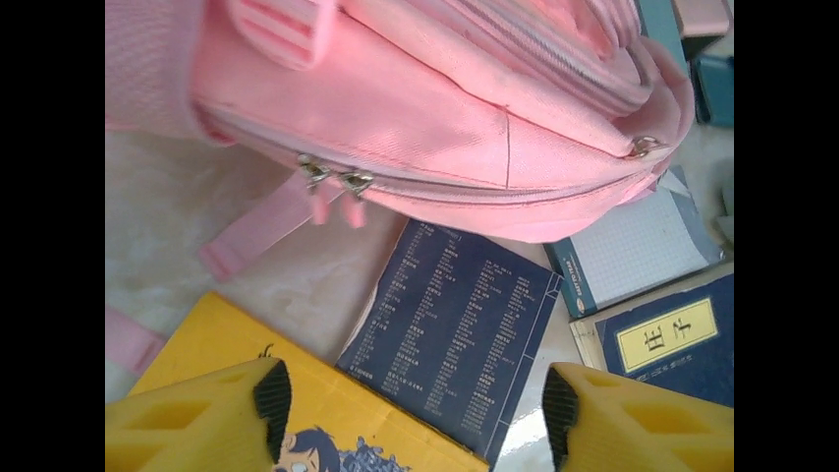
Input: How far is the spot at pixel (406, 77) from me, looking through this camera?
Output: 0.144 m.
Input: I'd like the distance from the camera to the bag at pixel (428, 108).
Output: 0.149 m.
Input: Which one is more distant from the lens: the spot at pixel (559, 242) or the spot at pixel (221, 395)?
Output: The spot at pixel (559, 242).
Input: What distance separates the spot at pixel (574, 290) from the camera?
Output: 0.306 m.
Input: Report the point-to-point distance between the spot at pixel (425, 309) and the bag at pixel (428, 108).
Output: 0.163 m.
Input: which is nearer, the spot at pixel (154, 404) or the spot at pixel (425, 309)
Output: The spot at pixel (154, 404).
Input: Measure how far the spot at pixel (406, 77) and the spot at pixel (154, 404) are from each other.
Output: 0.125 m.
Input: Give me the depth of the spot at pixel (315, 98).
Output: 0.145 m.
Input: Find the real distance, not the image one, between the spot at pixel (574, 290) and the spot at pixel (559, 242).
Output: 0.040 m.
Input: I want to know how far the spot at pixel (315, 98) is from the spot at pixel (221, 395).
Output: 0.110 m.
